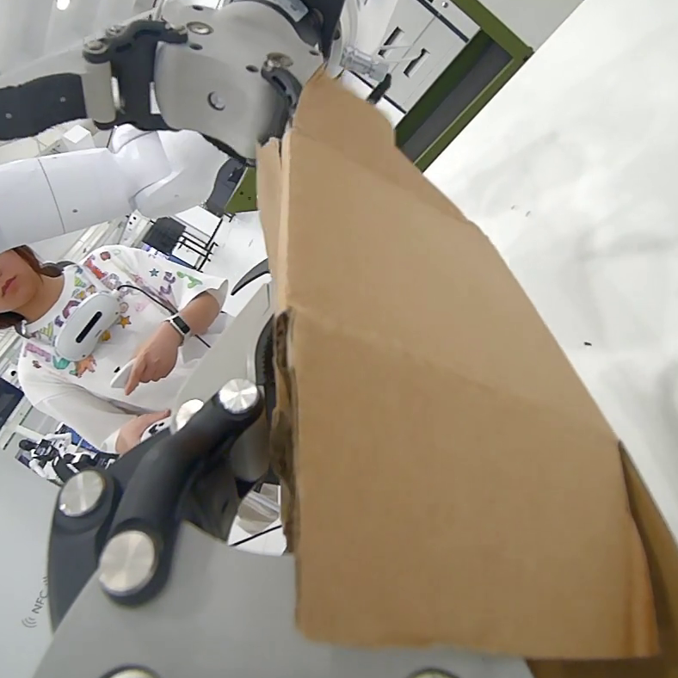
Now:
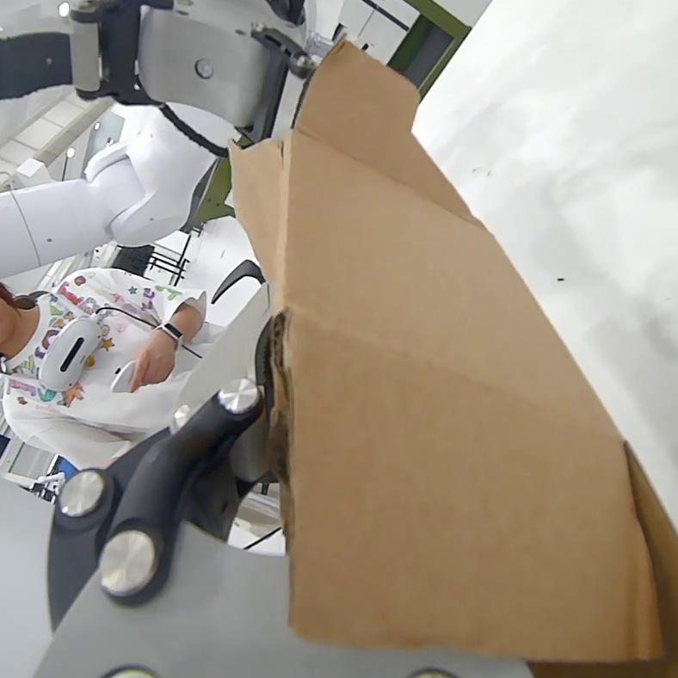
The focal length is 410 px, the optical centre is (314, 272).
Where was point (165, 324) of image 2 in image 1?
[177, 315]
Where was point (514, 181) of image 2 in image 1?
[553, 225]
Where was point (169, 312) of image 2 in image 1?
[186, 300]
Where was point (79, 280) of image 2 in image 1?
[105, 255]
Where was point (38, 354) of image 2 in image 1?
[57, 322]
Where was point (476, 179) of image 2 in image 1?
[512, 217]
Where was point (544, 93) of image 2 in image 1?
[599, 135]
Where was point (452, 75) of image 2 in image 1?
[504, 99]
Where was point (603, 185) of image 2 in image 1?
[650, 247]
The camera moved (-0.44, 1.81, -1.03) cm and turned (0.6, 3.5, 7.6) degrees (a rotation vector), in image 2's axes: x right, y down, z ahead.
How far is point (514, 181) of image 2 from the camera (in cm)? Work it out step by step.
Match in image 1: (553, 225)
Lens distortion: small
Corrected for the turn = (553, 225) rotated by (-0.6, -3.5, -7.6) degrees = (513, 202)
Shift in y = 202 − 181 = 21 px
Pixels from centre = 202 − 272 = -70 px
Depth = (focal length × move down − pixels from centre × move ahead) / shift = (410 × 1.81 − (-70) × (-1.03)) / 21 = (742.1 − 72.1) / 21 = 670 / 21 = 31.9 cm
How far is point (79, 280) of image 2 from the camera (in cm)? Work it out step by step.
Match in image 1: (105, 255)
Lens distortion: small
Corrected for the turn = (105, 255) rotated by (-0.6, -3.5, -7.6) degrees = (72, 289)
Shift in y = 289 − 280 = 9 px, too small to triangulate
Depth ≈ 84.6 cm
